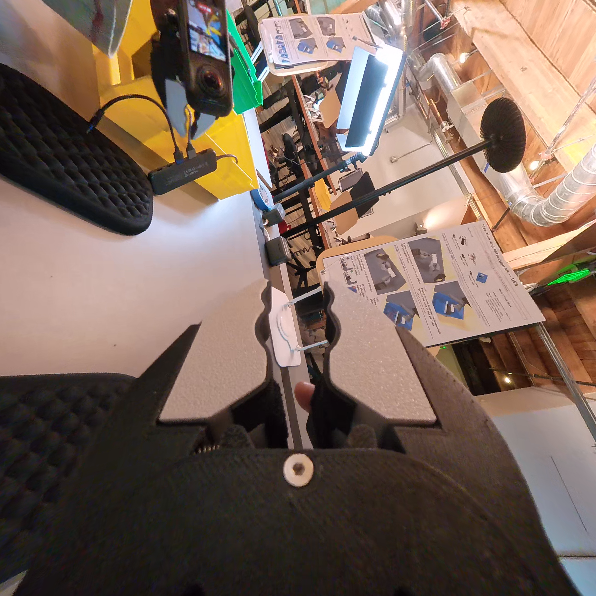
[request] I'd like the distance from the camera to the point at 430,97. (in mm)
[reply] ~4395 millimetres
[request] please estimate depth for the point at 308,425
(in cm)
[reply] ~30.0 centimetres
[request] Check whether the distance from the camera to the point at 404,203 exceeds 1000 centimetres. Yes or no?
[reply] no
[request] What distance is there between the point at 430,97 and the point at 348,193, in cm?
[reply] ~391.8 centimetres
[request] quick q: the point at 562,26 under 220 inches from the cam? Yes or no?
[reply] yes
